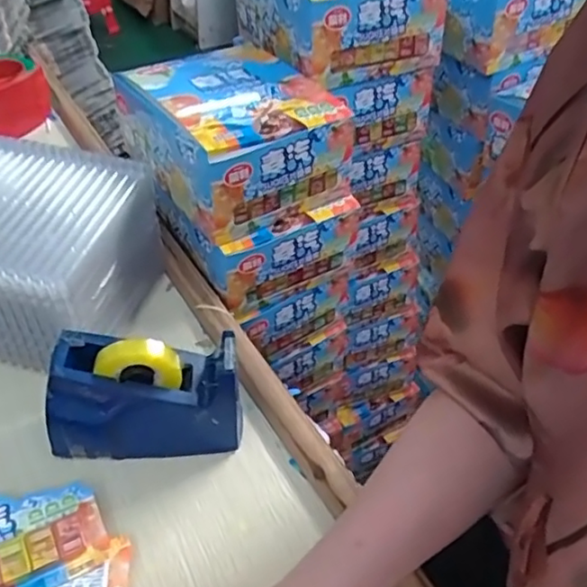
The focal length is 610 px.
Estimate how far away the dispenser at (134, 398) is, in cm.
44.4
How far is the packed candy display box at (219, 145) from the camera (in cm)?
59.5
